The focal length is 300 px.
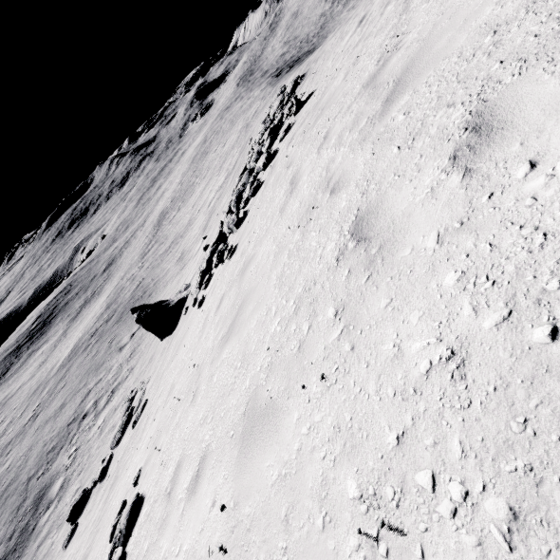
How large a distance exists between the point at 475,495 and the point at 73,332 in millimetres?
45145

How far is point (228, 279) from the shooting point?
7.94 m

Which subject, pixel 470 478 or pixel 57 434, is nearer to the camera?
pixel 470 478

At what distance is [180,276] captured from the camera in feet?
73.3

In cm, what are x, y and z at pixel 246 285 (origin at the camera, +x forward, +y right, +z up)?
(599, -67, -10)

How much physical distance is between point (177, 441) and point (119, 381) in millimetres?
15840

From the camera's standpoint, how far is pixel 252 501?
2.40 metres

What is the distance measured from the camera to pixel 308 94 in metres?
12.4

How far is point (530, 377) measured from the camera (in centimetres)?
119

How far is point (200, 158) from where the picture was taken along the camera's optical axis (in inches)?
1890

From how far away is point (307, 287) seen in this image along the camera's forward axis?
11.1ft

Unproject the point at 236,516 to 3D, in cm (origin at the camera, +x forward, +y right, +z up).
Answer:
(249, -35, -190)

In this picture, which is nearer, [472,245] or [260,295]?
[472,245]

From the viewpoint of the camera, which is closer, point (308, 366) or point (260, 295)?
point (308, 366)

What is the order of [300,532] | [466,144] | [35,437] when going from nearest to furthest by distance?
1. [300,532]
2. [466,144]
3. [35,437]

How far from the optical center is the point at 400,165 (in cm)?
284

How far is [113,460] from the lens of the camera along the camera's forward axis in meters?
11.8

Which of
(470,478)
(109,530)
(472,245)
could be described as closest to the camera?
(470,478)

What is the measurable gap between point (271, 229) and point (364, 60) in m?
4.49

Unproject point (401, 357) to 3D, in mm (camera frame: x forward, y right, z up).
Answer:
(1779, 704, -446)

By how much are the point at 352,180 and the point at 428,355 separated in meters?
2.61

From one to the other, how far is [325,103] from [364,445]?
844cm

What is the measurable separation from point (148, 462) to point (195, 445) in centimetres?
363
